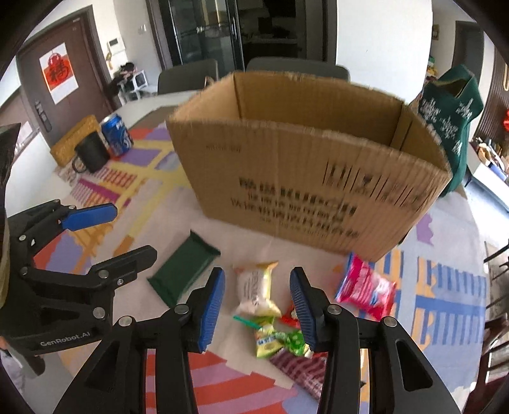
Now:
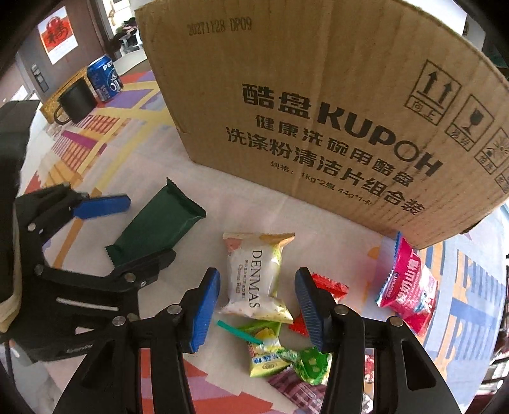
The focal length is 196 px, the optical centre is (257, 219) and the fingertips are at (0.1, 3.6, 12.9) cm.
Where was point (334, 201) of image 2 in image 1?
[303, 237]
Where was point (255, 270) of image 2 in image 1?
[254, 283]
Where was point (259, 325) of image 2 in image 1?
[260, 319]
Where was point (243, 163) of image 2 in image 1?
[242, 219]
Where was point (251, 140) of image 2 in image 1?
[246, 206]
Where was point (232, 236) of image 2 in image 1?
[238, 266]
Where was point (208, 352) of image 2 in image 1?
[228, 342]
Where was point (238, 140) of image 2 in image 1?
[238, 206]
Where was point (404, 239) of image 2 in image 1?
[356, 256]
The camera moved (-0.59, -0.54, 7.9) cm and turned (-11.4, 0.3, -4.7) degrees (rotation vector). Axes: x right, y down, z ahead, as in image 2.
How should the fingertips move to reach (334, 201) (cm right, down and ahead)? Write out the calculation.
Match in image 1: (303, 237)
Lens distortion: too large to triangulate
Depth ≈ 13.0 cm
Right of the camera ≈ 5.4 cm
Down from the camera ≈ -1.3 cm
From the fingertips = (right, down, depth) - fingertips = (5.4, -1.3, 13.0) - (0.1, 3.6, 12.9) = (5.3, -4.9, 0.1) cm
Between the fingers? no
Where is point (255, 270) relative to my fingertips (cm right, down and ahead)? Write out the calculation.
Match in image 1: (254, 283)
Lens distortion: small
With the camera's turn undone = (254, 283) rotated by (11.4, -0.3, 4.7) degrees = (250, 242)
Parallax in y = 242 - 270 = -28 px
Pixels from centre = 242 - 219 = 23 px
Depth = (focal length · move down - pixels from centre · move ahead) / parallax = (196 · (-0.54) - 23 · 7.9) / (-28) = (-105.84 - 181.7) / (-28) = -287.54 / (-28) = 10.3 cm
Right of the camera = (x - centre x) · depth / focal length = (255 - 257) · 10.3 / 196 = -0.1 cm
Down from the camera = (y - centre y) · depth / focal length = (270 - 219) · 10.3 / 196 = 2.7 cm
From the fingertips = (right, down, depth) - fingertips = (-0.1, 2.7, 10.3) - (0.1, 3.6, 12.9) = (-0.2, -0.9, -2.6) cm
Between the fingers? maybe
